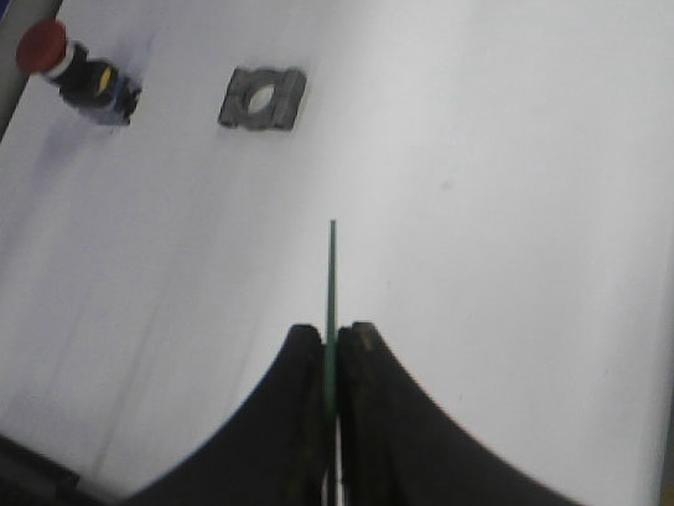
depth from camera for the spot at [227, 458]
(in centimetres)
7.5 centimetres.
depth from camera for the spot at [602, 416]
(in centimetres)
26.1 centimetres.
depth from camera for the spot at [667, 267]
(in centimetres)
26.9 centimetres.
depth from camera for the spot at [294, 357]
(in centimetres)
10.8 centimetres.
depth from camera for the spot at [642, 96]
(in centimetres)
29.5 centimetres.
